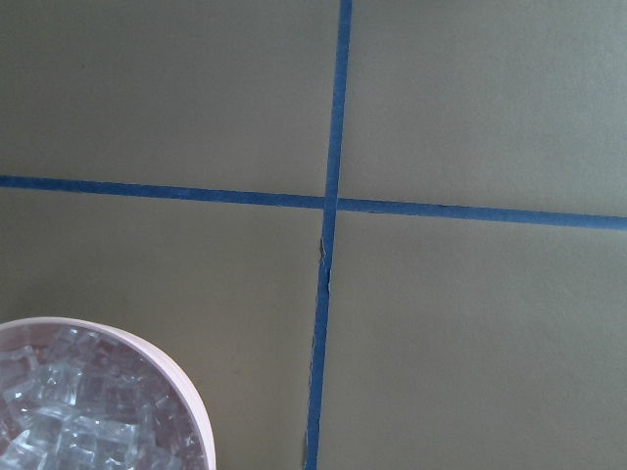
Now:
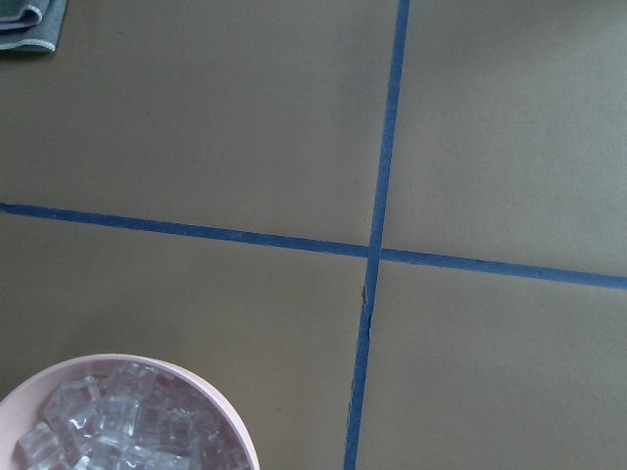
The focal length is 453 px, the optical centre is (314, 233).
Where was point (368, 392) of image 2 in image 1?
[330, 348]
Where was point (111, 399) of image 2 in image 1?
[49, 367]
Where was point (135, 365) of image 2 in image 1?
[74, 331]
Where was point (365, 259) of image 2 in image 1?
[321, 211]
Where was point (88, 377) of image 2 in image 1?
[26, 347]
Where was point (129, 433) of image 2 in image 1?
[71, 402]
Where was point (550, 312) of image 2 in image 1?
[515, 256]
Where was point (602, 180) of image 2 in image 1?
[566, 115]
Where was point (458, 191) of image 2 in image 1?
[417, 134]
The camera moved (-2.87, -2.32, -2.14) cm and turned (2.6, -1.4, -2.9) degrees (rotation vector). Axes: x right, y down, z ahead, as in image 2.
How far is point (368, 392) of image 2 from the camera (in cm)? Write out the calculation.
Same point in image 1: (330, 348)
Lens distortion: small
Corrected for the turn = (330, 348) rotated by (-2.6, 1.4, 2.9) degrees = (335, 371)
Disparity in x = 335 − 368 = -33 px
Pixels from centre = 335 − 314 = 21 px
Depth = (focal length × move right − pixels from centre × move ahead) ÷ disparity = (453 × (-2.87) − 21 × (-2.14)) ÷ (-33) = (-1300.11 − (-44.94)) ÷ (-33) = -1255.17 ÷ (-33) = 38.0 cm
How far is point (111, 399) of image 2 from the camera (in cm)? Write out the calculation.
Same point in image 1: (49, 367)
Lens distortion: small
Corrected for the turn = (49, 367) rotated by (-2.6, 1.4, 2.9) degrees = (53, 374)
Disparity in x = 53 − 111 = -58 px
Pixels from centre = 53 − 314 = -261 px
Depth = (focal length × move right − pixels from centre × move ahead) ÷ disparity = (453 × (-2.87) − (-261) × (-2.14)) ÷ (-58) = (-1300.11 − 558.54) ÷ (-58) = -1858.65 ÷ (-58) = 32.0 cm
